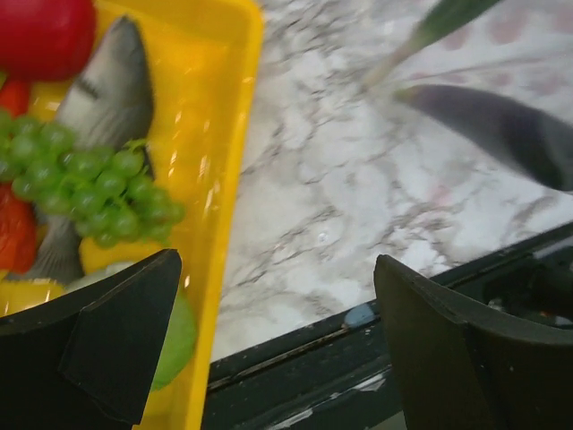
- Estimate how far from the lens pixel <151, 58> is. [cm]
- 29.1 cm
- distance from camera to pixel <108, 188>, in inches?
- 9.3 in
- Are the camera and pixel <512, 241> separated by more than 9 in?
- yes
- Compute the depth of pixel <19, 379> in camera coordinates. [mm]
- 63 mm
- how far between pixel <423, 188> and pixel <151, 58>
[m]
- 0.318 m
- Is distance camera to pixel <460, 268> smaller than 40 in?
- yes
